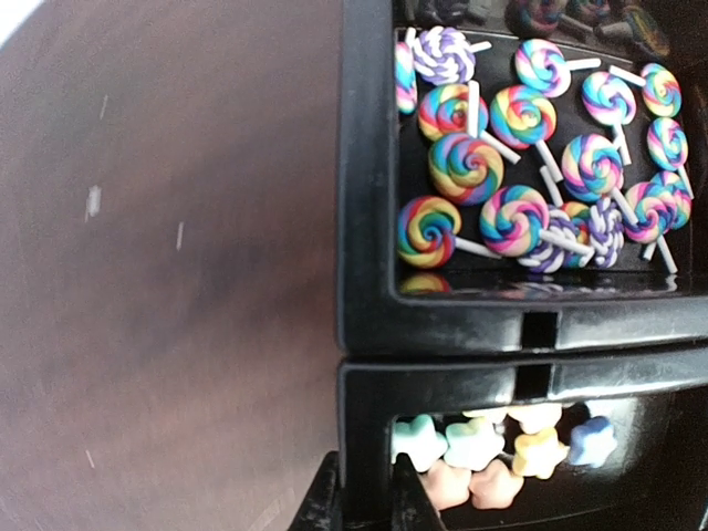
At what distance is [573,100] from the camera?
0.120 m

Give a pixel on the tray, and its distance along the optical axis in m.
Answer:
[365,221], 0.066 m

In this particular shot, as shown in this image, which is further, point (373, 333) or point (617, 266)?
point (617, 266)

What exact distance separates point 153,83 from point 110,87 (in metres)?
0.029

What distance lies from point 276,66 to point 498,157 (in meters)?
0.097

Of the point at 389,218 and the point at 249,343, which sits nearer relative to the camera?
the point at 389,218

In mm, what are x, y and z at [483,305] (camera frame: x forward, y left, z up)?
(64, -22, -5)

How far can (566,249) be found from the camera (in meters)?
0.115

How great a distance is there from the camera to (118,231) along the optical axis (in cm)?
14.5

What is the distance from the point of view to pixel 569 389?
63 millimetres

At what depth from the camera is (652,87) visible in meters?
0.111

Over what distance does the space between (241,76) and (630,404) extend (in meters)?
0.216

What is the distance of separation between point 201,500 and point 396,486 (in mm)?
139

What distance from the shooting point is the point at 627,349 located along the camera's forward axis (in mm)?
61

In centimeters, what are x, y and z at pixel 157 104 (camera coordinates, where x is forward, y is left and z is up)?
(14.0, 9.4, 7.8)

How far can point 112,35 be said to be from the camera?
139 mm

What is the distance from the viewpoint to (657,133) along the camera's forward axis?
0.367ft
